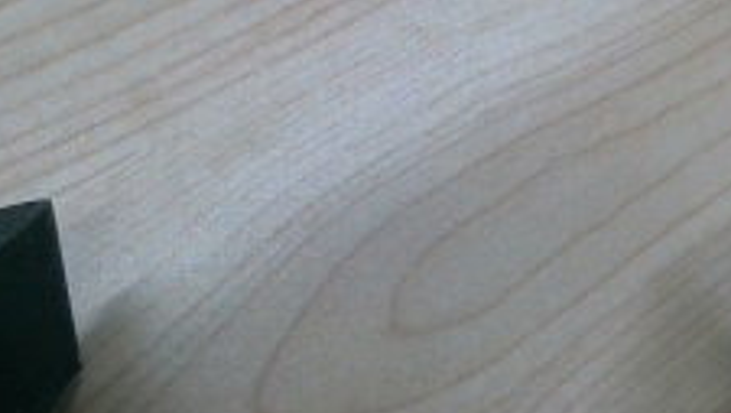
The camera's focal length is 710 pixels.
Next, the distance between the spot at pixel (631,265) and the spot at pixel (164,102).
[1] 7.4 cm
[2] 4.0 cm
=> [1]
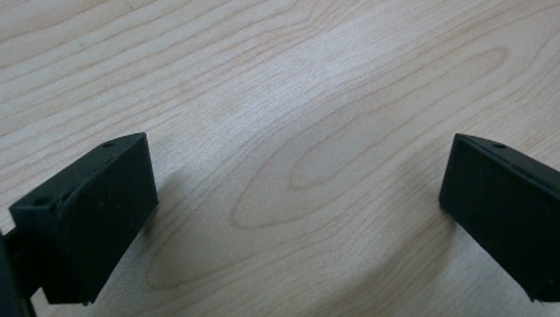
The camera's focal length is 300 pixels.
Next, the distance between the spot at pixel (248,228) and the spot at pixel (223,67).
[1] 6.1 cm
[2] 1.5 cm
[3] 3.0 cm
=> [1]
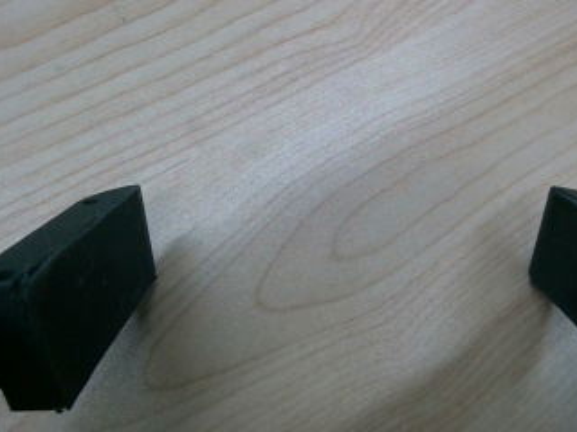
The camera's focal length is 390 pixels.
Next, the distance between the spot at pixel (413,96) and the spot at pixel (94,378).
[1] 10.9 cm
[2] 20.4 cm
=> [1]
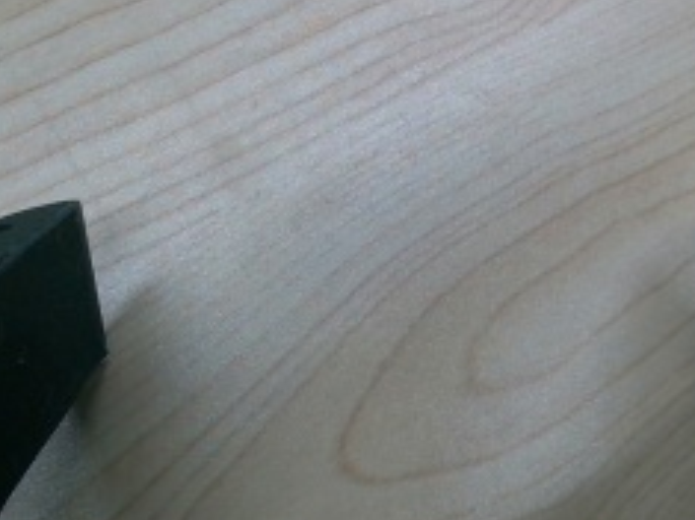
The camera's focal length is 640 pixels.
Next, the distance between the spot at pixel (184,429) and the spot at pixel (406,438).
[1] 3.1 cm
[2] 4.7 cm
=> [1]
